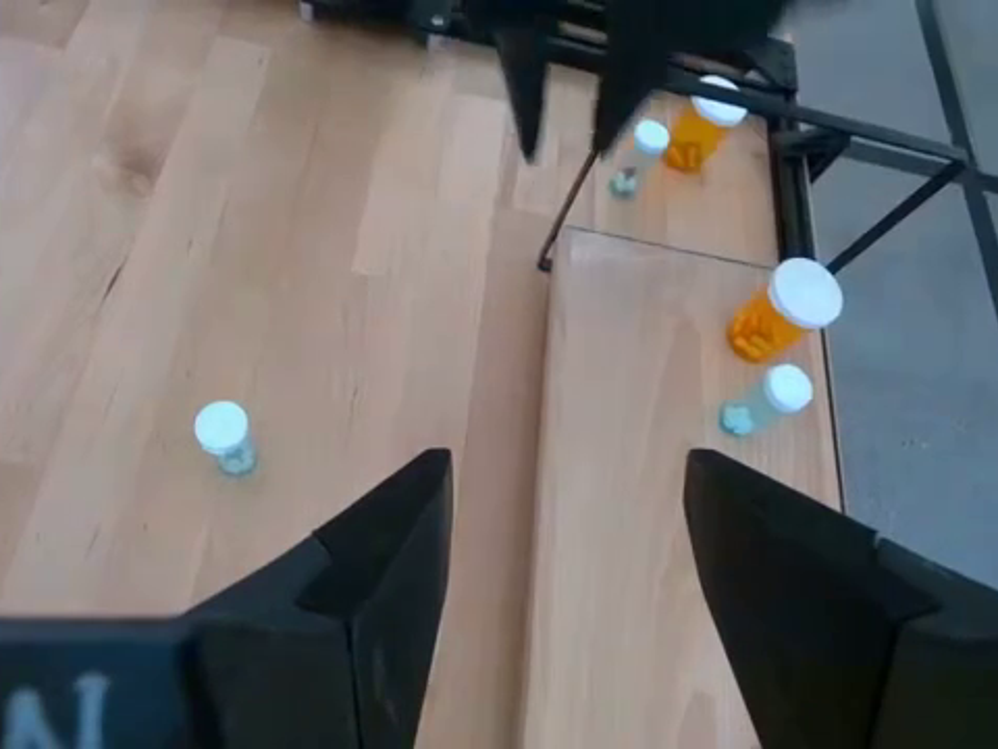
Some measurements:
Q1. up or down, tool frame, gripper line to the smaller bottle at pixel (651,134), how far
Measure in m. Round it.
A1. 0.04 up

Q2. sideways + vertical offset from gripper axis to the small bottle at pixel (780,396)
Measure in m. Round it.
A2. 0.15 to the right and 0.09 down

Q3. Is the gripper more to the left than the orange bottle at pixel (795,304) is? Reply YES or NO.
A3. YES

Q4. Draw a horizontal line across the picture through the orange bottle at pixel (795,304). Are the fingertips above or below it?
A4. below

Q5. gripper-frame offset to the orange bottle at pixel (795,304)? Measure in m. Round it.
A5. 0.17 to the right, 0.05 down and 0.29 forward

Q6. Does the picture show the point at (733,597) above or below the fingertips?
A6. below

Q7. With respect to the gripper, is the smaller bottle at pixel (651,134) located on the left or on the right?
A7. right

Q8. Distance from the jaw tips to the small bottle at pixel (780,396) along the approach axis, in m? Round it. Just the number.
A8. 0.25

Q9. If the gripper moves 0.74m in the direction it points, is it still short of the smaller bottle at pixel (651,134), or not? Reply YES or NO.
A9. NO

